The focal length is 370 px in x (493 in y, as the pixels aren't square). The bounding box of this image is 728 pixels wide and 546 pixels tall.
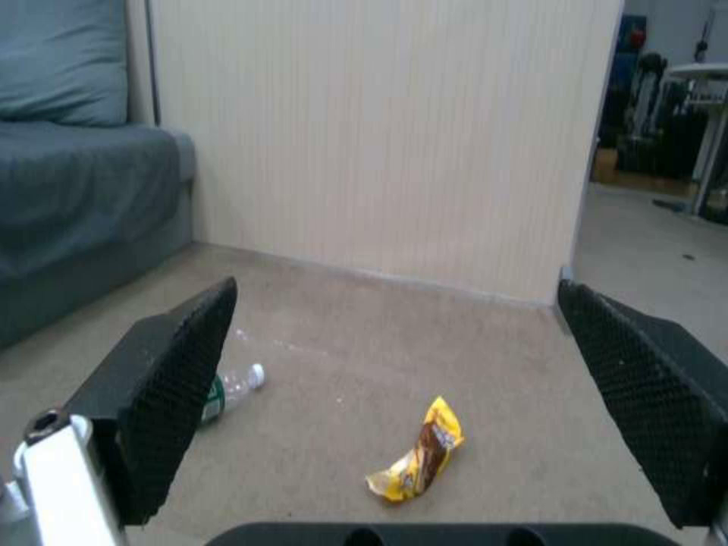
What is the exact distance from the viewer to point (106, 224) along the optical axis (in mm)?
929

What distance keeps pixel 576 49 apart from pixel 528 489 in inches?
33.67

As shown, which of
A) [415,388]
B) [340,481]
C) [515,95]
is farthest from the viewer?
[515,95]

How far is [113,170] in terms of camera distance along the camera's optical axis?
937mm

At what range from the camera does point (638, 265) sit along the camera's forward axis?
64.40 inches

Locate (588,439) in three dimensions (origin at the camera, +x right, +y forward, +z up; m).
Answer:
(0.422, 0.696, -0.236)

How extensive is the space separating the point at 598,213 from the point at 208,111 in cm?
250.0

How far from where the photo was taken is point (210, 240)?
1.39 meters

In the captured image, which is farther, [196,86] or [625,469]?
[196,86]

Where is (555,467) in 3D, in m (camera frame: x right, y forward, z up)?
(0.329, 0.635, -0.252)

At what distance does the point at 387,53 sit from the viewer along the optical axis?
3.554 feet

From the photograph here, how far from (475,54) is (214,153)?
875mm

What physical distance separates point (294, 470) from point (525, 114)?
0.93 metres

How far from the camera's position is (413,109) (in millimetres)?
1112

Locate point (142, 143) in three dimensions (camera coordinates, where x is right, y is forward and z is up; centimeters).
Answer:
(-62.7, 105.7, 27.4)

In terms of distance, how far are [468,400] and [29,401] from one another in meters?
0.81

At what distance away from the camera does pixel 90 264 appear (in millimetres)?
932

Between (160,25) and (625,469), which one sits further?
(160,25)

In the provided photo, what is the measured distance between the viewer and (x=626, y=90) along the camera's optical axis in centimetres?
527.5

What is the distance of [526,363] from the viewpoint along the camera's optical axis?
902 mm

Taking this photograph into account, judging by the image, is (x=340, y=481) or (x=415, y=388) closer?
(x=340, y=481)

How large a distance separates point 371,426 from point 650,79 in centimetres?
612.1

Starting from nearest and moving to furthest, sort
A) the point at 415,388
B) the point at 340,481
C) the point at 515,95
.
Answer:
the point at 340,481 → the point at 415,388 → the point at 515,95
